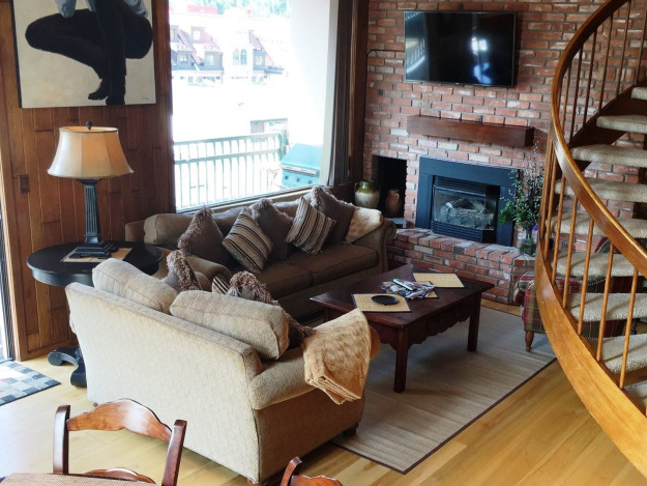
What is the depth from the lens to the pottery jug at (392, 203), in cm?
724.2
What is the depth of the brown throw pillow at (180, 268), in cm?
377.7
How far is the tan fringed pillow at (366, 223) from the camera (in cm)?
619.1
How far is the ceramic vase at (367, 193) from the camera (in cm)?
707.8
